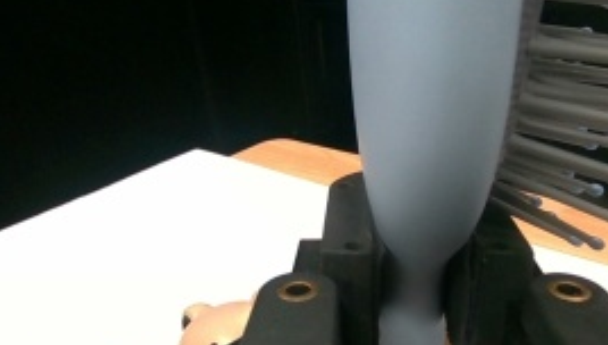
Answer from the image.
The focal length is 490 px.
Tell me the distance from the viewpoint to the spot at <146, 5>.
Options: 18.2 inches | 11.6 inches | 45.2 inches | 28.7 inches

45.2 inches

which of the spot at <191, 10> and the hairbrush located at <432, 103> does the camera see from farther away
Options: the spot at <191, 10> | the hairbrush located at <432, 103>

the spot at <191, 10>

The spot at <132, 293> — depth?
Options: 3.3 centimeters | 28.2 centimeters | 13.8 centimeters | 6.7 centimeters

28.2 centimeters

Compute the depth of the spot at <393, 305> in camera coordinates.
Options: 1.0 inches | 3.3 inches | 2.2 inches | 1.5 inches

3.3 inches

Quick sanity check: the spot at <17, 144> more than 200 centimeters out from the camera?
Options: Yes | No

No

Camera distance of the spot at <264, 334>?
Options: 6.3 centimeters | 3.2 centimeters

6.3 centimeters

